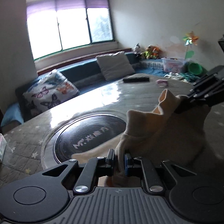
Query: Depth to the black remote seen at (135,79), please.
Result: approx. 0.72 m
Query: How much farther off is the spot at pixel (24,109) than the round table seen at (87,103)?
Result: approx. 0.83 m
Query: Depth estimate for the spot at pixel (15,158), please.
Result: approx. 0.30 m
Query: I want to know how far the spot at pixel (154,44) is from the camera.
Result: approx. 2.11 m
Query: Give me the range from the camera to the spot at pixel (62,45).
Result: approx. 2.28 m
Query: In terms of distance to the camera, which is greater: the spot at pixel (189,30) or the spot at pixel (66,28)?
Result: the spot at pixel (66,28)
Query: Need depth of the spot at pixel (194,126) from the camera.
Result: approx. 0.23 m
Query: Kindly provide the distance between the round table seen at (87,103) and the spot at pixel (194,126).
Result: approx. 0.43 m
